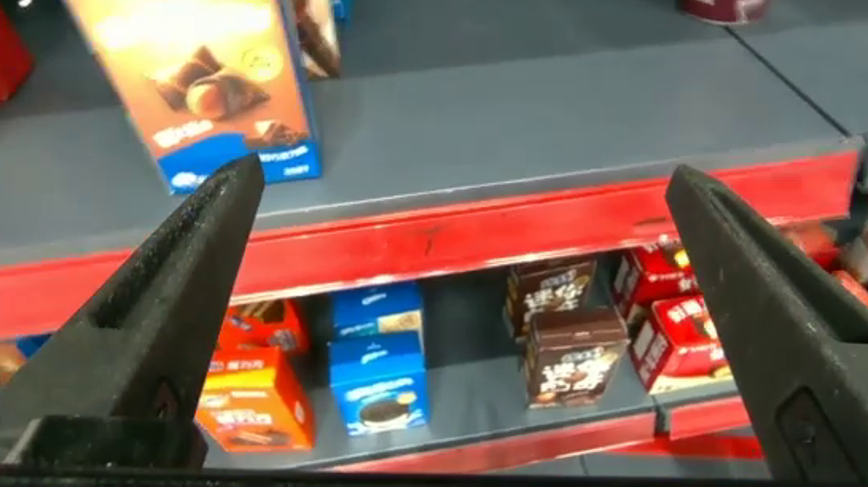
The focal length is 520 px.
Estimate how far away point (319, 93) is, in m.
0.336
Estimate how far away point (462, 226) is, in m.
0.274
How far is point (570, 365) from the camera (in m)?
0.491
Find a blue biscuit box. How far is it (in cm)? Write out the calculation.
Position in the image: (379, 374)
Endpoints: (333, 389), (426, 376)
Size in pixels = √((426 − 333)² + (389 − 376)²) = 94 px
Actual size ≈ 8.5 cm
Distance from the camera = focal length × actual size / size in pixels = 520 × 8.5 / 94 = 47.0 cm
